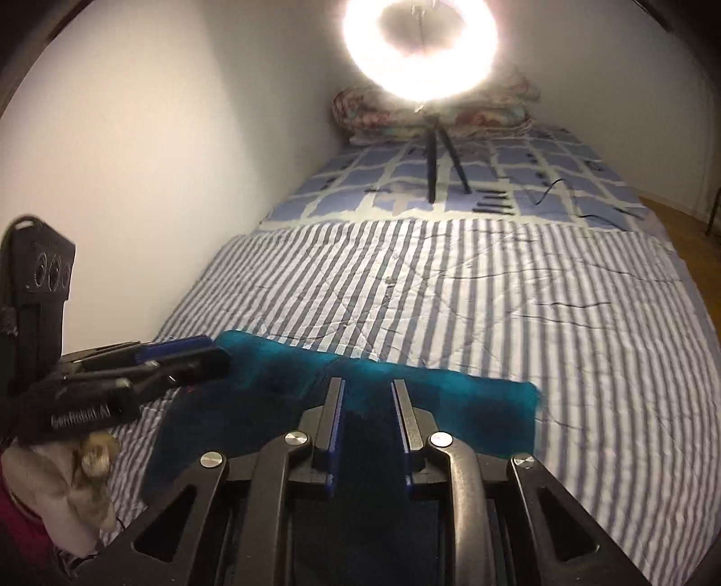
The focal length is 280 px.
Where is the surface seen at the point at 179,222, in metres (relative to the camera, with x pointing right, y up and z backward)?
(-0.385, 0.186, -0.477)

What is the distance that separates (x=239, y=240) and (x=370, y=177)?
371 millimetres

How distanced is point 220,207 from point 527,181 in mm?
722

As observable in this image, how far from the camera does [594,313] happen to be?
0.820 ft

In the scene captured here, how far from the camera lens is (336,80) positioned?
2.717ft

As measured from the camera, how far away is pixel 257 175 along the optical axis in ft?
2.110

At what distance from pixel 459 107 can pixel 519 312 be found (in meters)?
0.808

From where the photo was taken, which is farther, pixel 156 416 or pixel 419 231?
pixel 419 231

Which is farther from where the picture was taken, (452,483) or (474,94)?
(474,94)

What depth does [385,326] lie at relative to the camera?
326mm

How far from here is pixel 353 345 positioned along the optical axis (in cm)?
31.8

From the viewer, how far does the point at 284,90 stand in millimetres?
631

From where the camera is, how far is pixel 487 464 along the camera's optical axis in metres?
0.065

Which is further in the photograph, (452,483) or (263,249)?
(263,249)

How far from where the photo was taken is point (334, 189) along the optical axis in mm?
680

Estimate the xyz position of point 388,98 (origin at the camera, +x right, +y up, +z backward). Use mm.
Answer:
(97, 731, -745)

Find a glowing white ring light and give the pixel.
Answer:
(419,50)

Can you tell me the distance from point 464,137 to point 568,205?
53.1 centimetres
